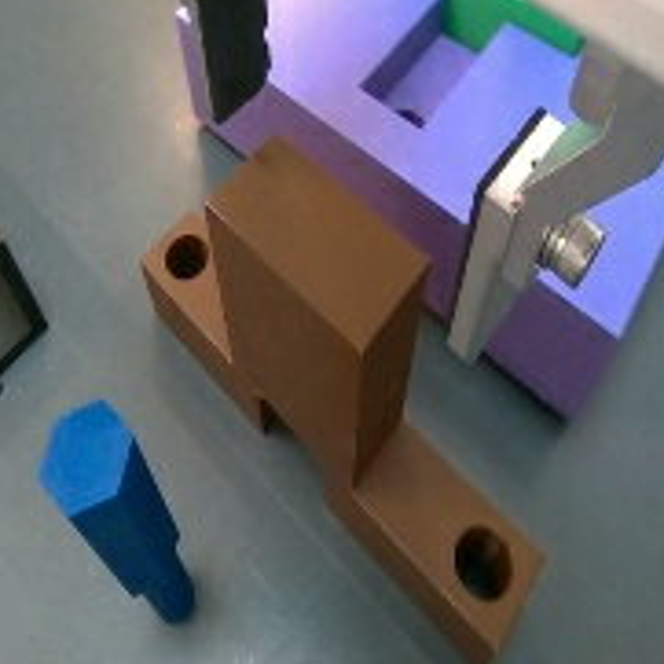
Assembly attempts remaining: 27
what's the real distance the surface at (82, 280) to the blue peg seen at (119, 504) 16.9 cm
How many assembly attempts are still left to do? 27 attempts
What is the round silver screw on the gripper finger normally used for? It is normally used to fasten parts together.
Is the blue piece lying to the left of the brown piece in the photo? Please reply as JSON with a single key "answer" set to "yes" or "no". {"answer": "yes"}
How far from the camera would you say the blue peg seen at (119, 504) is? 13.2 cm
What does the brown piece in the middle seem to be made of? Probably plastic
